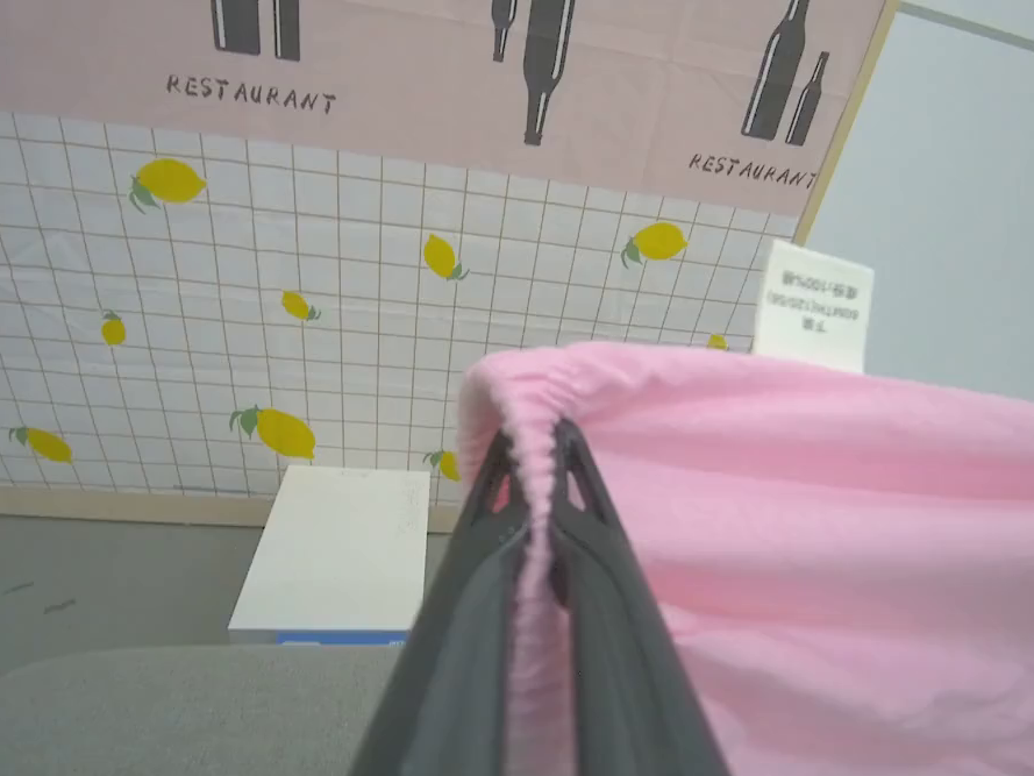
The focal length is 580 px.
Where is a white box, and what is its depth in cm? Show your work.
Position in the image: (334, 583)
Opposite edges: (255, 553), (425, 561)
Size in the image = √((425 - 255)² + (561 - 553)²) = 170 px
Real size ≈ 22.1 cm
Distance = focal length · real size / size in the image = 580 · 22.1 / 170 = 75.4 cm
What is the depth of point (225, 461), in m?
0.868
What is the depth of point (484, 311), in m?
0.774
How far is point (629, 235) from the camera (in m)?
0.737
